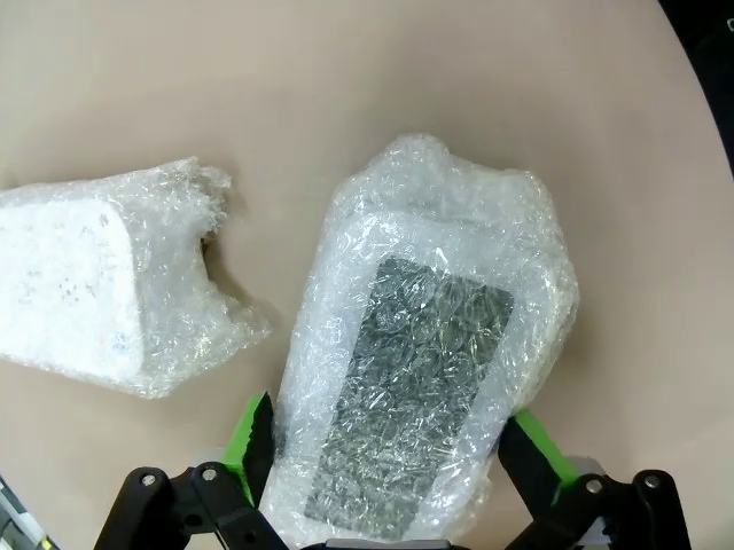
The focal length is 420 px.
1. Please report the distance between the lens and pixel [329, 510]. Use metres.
Maybe 0.141 m.
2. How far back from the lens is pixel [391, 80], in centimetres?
14.7 cm.
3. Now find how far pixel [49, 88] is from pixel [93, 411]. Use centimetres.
Somewhere around 19.2 cm.
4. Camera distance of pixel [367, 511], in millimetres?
Approximately 139 mm.
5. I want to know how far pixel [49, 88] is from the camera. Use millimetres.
I'd estimate 160 mm.
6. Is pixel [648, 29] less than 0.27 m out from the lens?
yes
